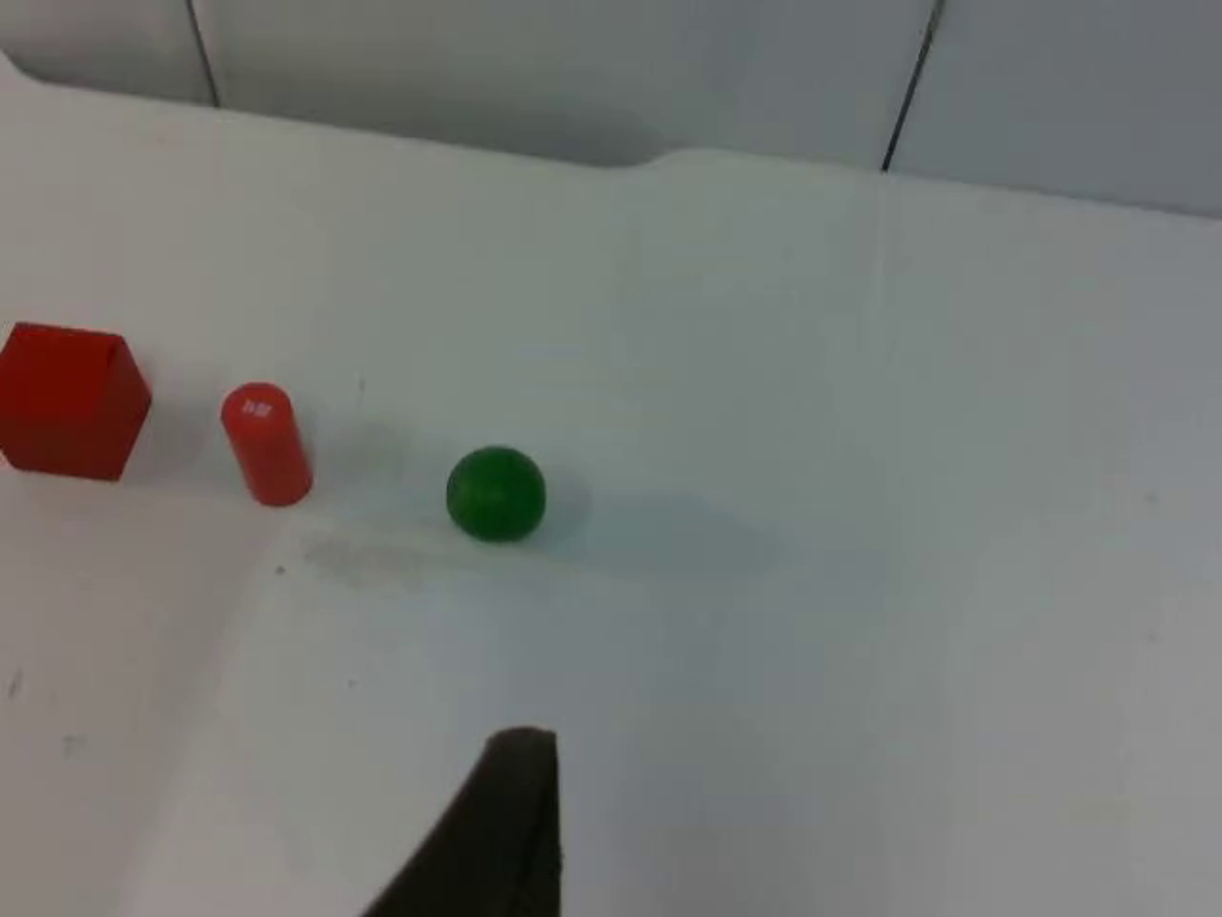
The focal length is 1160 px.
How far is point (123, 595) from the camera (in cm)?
50.2
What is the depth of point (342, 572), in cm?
51.4
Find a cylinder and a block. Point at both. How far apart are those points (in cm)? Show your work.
Cylinder: at (256, 411), depth: about 48.3 cm
Block: at (73, 392), depth: about 49.8 cm
Gap across the image: about 8.2 cm
Depth gap = 49.8 - 48.3 = 1.5 cm
Total distance = sqrt(gap across the image^2 + depth gap^2) = sqrt(8.2^2 + 1.5^2) = 8.3 cm
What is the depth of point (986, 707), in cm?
49.6
